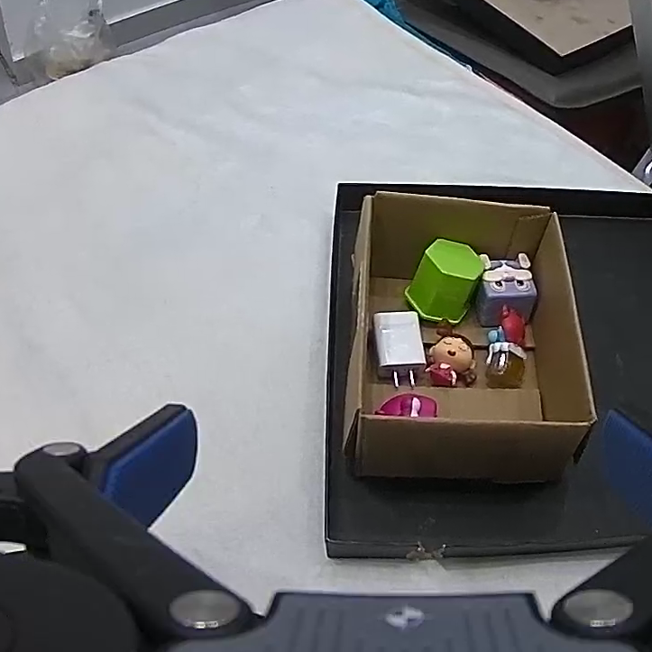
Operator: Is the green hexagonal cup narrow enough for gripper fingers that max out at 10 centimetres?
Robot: Yes
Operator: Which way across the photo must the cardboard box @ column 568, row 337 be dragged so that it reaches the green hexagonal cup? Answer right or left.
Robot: Left
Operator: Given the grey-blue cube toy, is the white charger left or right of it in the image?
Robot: Left
